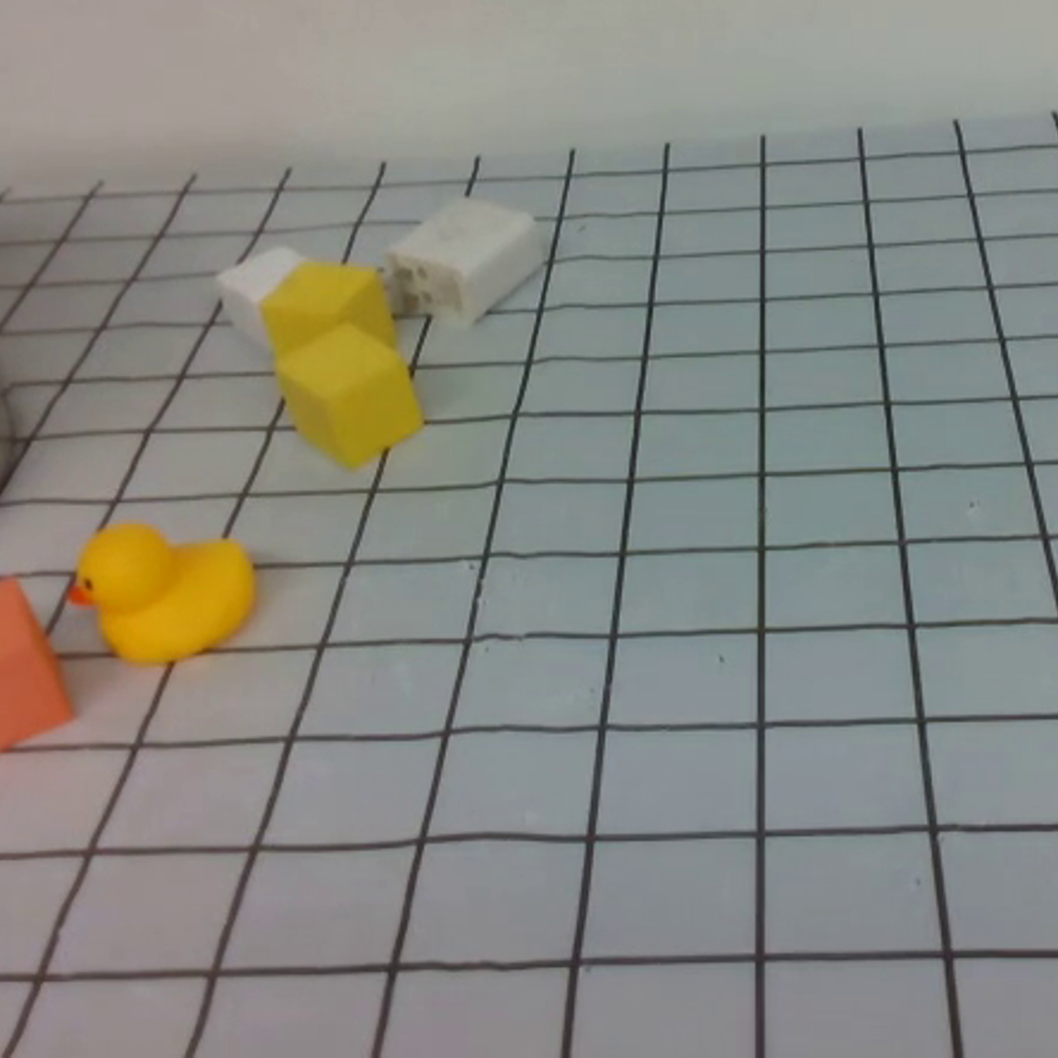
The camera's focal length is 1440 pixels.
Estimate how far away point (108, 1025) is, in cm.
38.6
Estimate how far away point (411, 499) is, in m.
0.55
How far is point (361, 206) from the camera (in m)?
0.73
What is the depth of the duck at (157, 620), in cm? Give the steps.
Actual span ~ 4.0 cm
Endpoints: (150, 664), (172, 544)
Apparent span = sqrt((172 - 150)**2 + (664 - 544)**2) = 122 px
Depth = focal length * actual span / apparent span = 1440 * 4.0 / 122 = 47.2 cm
